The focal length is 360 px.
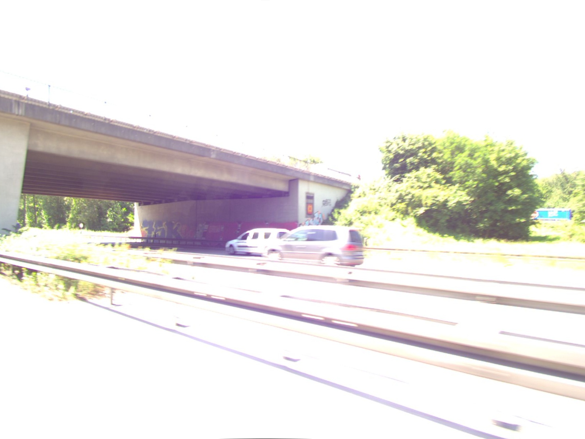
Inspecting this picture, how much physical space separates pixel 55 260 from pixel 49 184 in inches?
1126

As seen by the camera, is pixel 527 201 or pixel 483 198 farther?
pixel 483 198

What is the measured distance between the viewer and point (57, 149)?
16326 millimetres

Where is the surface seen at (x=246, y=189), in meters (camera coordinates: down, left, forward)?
(-2.57, 4.04, 31.75)

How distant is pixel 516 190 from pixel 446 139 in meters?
7.92

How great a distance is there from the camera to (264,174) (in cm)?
2863

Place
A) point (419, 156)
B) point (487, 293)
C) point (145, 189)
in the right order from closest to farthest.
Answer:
point (487, 293) → point (145, 189) → point (419, 156)

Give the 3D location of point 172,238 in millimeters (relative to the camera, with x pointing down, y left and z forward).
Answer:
(2223, 14449, 42797)

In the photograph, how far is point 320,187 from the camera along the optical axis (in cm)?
3456

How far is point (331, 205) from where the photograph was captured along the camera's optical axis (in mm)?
36350

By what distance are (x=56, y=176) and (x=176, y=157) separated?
9.17 meters

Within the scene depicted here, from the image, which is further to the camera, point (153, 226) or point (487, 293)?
point (153, 226)

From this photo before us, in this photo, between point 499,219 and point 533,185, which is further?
point 499,219

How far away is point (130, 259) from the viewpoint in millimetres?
10065

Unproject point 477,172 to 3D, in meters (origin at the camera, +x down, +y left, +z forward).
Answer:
(-4.39, -17.61, 36.14)

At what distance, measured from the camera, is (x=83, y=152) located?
56.7 ft

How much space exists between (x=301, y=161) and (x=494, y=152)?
70.2 ft

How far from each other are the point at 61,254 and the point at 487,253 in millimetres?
20374

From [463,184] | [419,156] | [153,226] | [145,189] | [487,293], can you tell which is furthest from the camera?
[153,226]

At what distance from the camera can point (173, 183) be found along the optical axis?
28.4 meters

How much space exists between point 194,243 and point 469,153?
28.8 metres

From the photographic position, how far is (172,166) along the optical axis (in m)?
21.8

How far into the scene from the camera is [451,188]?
36857 millimetres
